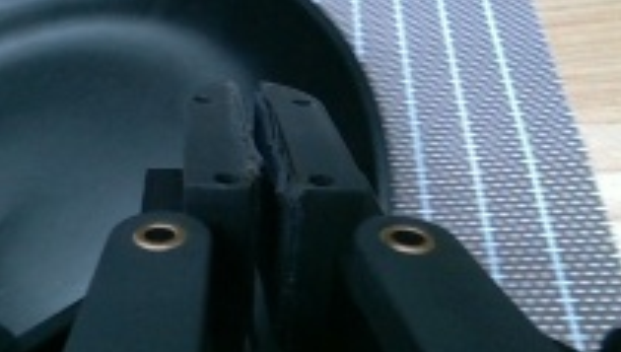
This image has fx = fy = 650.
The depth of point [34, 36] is 0.210 metres.
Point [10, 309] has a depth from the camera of 0.162 metres.
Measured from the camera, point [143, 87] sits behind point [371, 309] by 0.123 metres.
